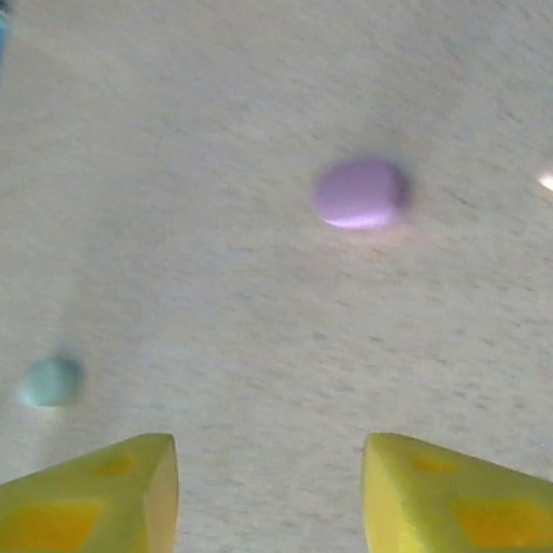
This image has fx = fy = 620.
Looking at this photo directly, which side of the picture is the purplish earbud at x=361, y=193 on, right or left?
Right
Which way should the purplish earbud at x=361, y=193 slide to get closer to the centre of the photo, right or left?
Left
